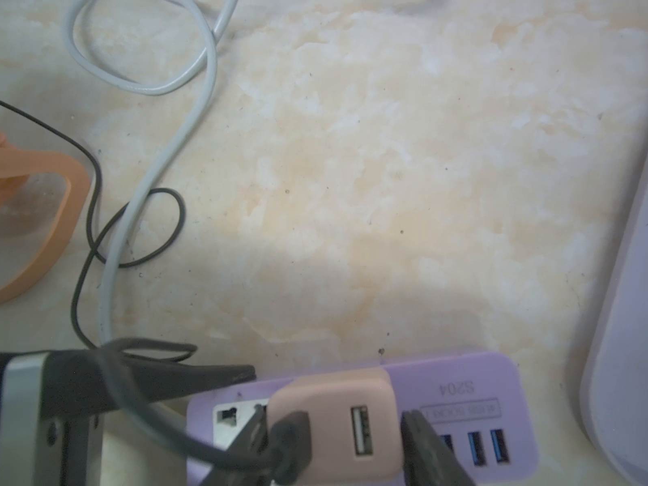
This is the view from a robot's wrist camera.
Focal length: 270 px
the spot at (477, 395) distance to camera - 4.4 in
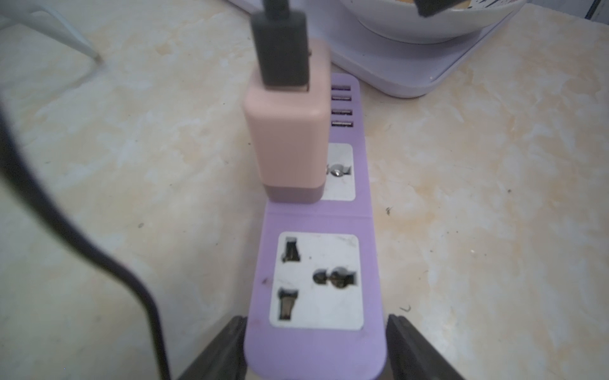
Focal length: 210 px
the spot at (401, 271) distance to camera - 4.3 in
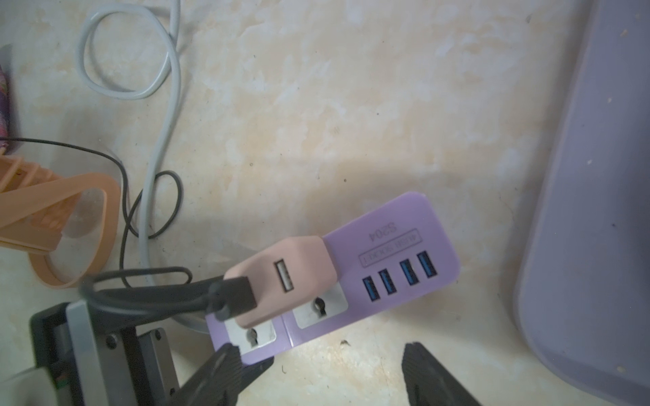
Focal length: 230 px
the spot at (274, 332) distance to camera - 5.2 in
